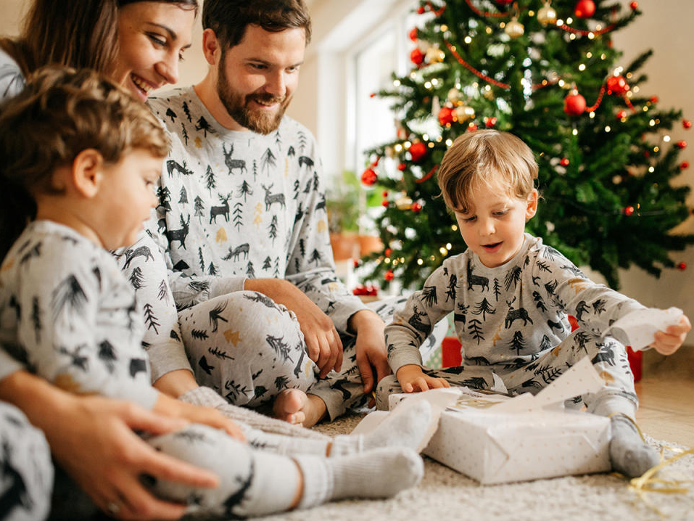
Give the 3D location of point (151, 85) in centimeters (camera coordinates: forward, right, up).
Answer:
(135, -42, 37)

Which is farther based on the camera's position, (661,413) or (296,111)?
(296,111)

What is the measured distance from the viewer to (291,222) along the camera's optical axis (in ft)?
5.51

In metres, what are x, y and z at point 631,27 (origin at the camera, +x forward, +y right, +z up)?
(2.40, 1.09, 0.89)

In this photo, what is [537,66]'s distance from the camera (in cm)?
214

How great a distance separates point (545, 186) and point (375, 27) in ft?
11.2

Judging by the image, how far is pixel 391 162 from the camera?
188 inches

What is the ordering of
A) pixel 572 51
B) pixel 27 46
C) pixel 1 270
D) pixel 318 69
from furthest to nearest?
pixel 318 69 > pixel 572 51 > pixel 27 46 > pixel 1 270

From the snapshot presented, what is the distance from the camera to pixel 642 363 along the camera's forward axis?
2176 millimetres

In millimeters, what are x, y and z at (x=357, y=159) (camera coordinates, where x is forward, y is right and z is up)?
(5563, 90, 899)

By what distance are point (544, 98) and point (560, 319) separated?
0.97 meters

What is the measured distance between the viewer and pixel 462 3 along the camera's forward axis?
7.45ft

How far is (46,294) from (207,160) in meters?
0.87

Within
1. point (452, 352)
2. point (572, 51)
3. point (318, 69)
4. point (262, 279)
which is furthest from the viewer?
point (318, 69)

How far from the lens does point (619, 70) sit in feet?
7.08

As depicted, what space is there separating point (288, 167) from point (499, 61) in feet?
2.88

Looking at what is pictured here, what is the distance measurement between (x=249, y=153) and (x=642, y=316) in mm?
1016

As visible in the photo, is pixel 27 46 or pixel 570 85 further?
pixel 570 85

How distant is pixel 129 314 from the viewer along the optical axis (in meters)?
0.84

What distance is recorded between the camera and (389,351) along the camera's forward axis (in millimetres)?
1388

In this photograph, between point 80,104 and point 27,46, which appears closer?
point 80,104

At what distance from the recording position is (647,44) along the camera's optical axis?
2337 mm

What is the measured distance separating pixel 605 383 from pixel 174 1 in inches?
43.6
